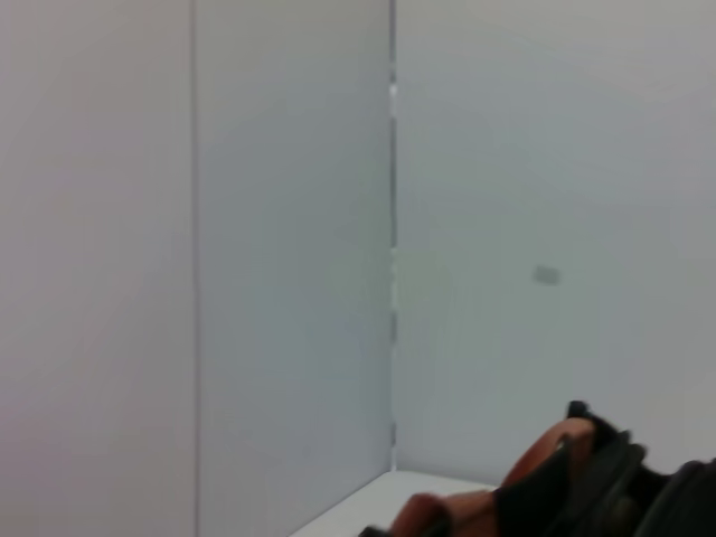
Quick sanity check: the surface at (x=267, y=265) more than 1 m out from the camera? No.
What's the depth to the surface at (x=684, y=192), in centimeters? 77.7
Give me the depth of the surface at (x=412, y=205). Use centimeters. 91.6
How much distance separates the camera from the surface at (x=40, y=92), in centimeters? 42.2
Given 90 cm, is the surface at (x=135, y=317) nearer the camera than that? Yes.
